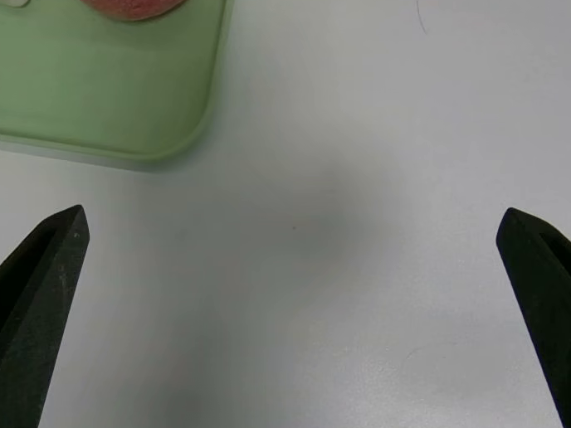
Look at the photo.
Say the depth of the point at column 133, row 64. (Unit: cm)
27.3
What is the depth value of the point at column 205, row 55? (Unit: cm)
27.1
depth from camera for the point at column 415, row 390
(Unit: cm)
24.7
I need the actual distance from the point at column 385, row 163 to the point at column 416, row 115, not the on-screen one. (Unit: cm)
2.7
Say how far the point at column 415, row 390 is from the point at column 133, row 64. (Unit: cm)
21.0
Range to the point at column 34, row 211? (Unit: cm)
26.9
